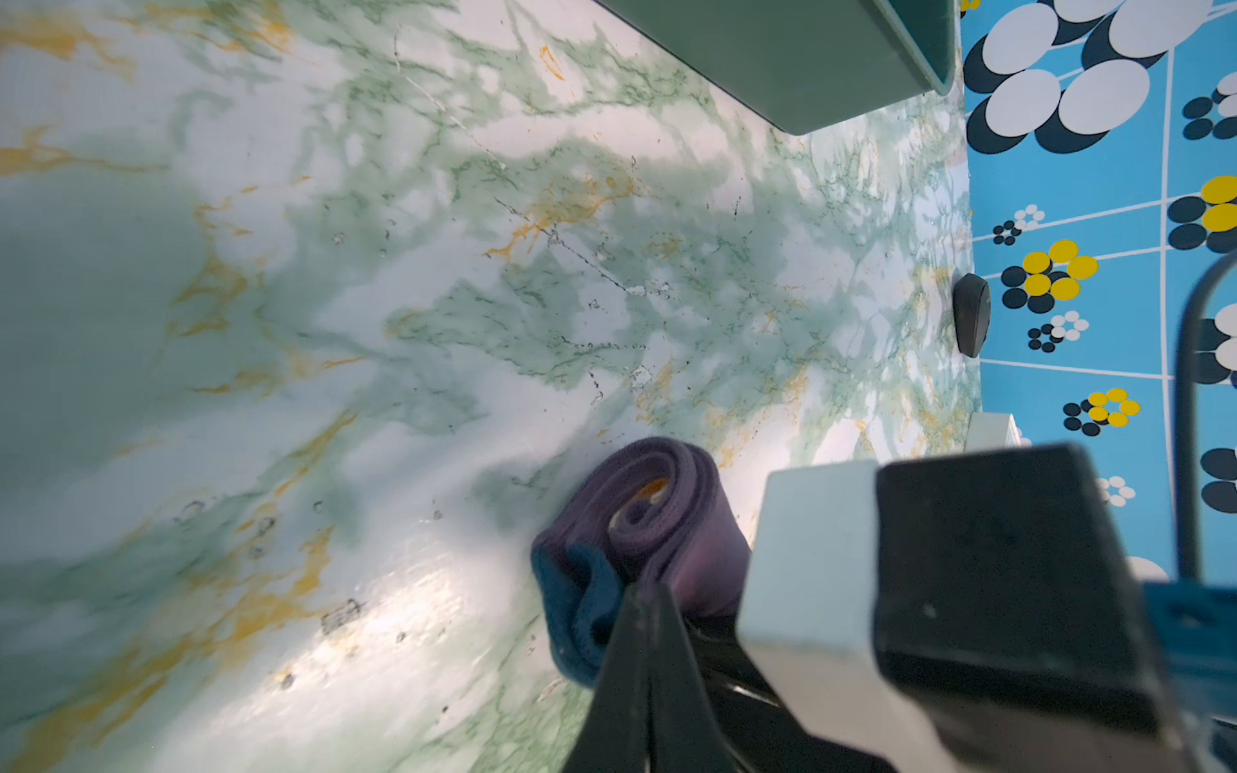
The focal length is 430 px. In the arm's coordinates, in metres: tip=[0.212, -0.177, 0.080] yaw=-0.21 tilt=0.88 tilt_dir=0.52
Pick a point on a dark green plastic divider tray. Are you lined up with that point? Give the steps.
Dark green plastic divider tray: pixel (826, 60)
Where the gripper would land, going straight down: (499, 531)
Offset right in the picture ≈ 0.125 m
Offset up in the picture ≈ 0.186 m
Picture right, in the arm's axes = (cos(yaw), sin(yaw)) = (cos(-0.21), sin(-0.21)) = (0.978, -0.208)
Picture up, in the arm's axes = (-sin(yaw), cos(yaw)) = (0.208, 0.978)
Move = offset right × picture right + offset up × picture up = 0.125 × (0.978, -0.208) + 0.186 × (0.208, 0.978) = (0.161, 0.156) m
Goal = tip + move = (0.212, -0.177) + (0.161, 0.156) = (0.373, -0.021) m
Length of the move = √(0.161² + 0.156²) = 0.224 m
Lined up (within 0.02 m)? 0.224 ≥ 0.02, so no
